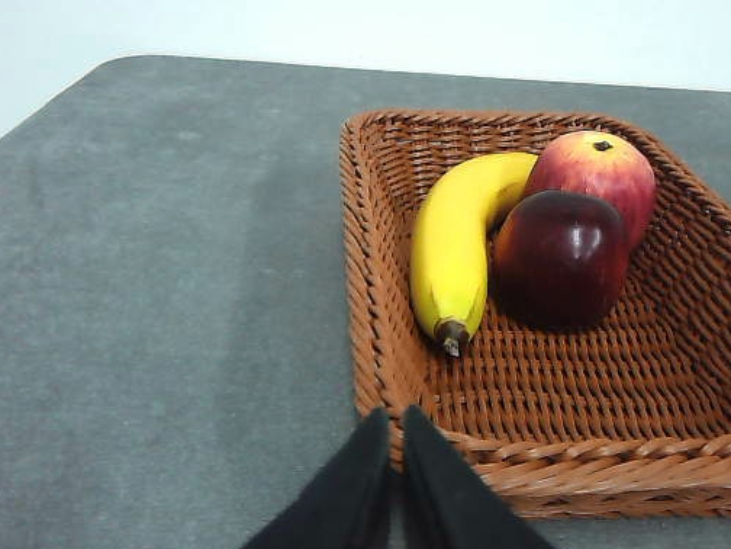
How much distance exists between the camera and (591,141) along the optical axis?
35.2cm

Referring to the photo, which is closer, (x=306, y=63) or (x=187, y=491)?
(x=187, y=491)

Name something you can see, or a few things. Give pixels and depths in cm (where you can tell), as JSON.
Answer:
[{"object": "red-orange fruit", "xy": [595, 172], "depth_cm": 33.3}, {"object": "wicker basket", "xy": [401, 356]}, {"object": "banana", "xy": [454, 244], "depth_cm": 31.0}, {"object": "dark maroon fruit", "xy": [560, 256], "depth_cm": 29.4}]

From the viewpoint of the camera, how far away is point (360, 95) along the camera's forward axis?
2.103ft

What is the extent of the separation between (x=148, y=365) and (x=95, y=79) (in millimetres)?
434

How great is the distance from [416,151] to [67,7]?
0.459 metres

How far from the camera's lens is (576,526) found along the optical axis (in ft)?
0.794

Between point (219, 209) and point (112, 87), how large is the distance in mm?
269

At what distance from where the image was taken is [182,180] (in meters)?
0.467

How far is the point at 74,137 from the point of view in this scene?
52.3 centimetres

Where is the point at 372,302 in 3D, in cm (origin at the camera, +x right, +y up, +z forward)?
(0.2, -1.0, 24.2)

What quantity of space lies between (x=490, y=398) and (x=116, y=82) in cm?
51.5

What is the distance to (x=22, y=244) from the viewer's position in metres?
0.389

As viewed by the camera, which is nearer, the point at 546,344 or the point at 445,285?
the point at 445,285

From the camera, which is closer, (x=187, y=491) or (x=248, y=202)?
(x=187, y=491)

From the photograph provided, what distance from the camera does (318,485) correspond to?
9.3cm

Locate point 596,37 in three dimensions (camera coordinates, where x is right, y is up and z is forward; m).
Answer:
(0.244, 0.250, 0.684)

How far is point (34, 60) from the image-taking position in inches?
27.91
